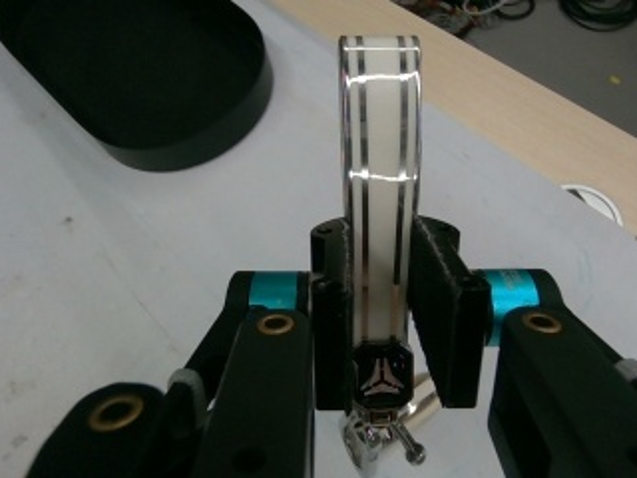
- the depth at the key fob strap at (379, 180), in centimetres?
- 9.3 centimetres
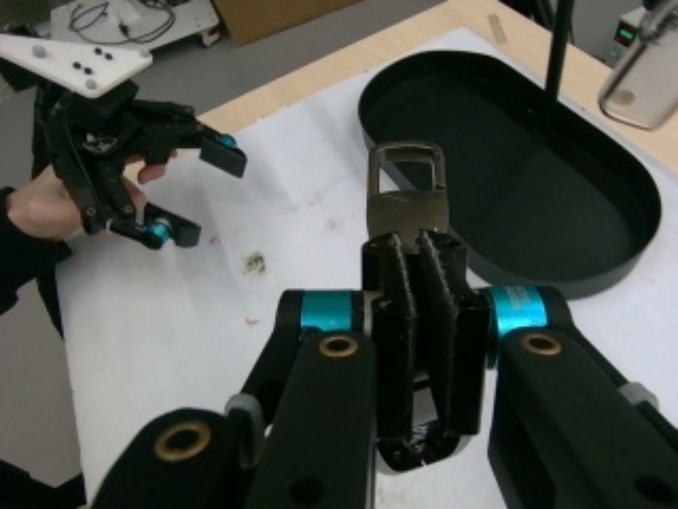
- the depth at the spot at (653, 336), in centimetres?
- 29.6 centimetres
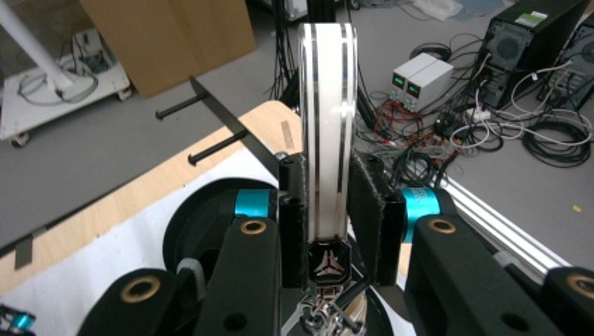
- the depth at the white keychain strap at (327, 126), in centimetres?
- 9.2 centimetres
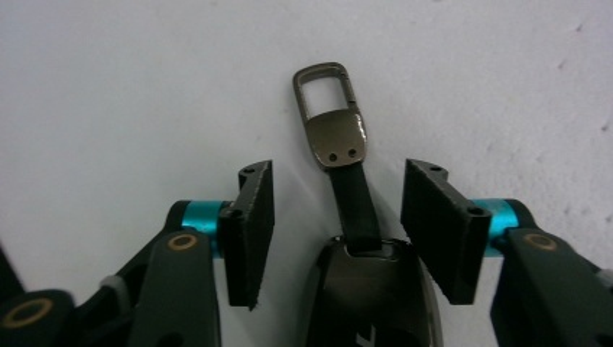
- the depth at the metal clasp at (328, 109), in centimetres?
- 11.9 centimetres
